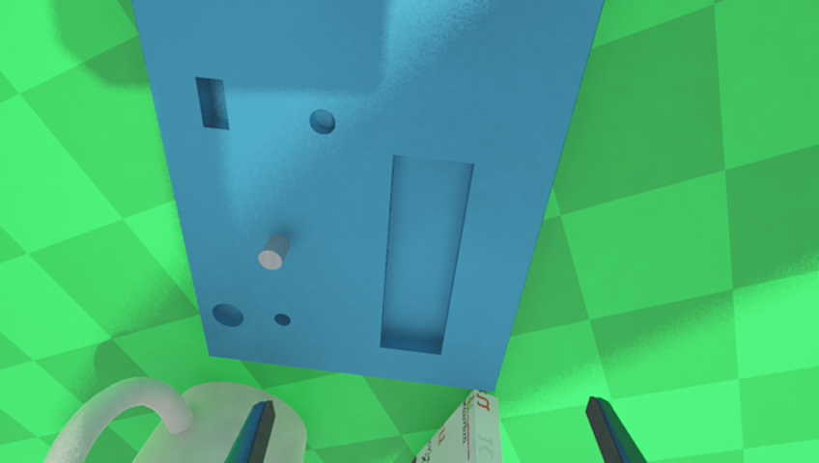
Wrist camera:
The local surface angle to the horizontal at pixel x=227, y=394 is 83°.
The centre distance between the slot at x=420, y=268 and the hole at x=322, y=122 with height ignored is 2.2 inches.
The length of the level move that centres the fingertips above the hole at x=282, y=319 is 2.3 inches.
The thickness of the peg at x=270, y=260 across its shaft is 0.3 inches.
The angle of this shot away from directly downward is 34°.
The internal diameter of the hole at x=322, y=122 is 0.3 inches.
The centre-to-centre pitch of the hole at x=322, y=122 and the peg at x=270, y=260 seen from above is 1.8 inches.
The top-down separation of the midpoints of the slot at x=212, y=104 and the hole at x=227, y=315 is 3.2 inches.
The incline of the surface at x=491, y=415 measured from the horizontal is 90°.
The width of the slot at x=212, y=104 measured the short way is 0.3 inches.
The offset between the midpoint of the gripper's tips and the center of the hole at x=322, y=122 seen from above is 2.6 inches.
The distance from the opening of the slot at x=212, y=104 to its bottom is 0.3 inches.
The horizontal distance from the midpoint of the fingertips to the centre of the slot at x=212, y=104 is 3.5 inches.
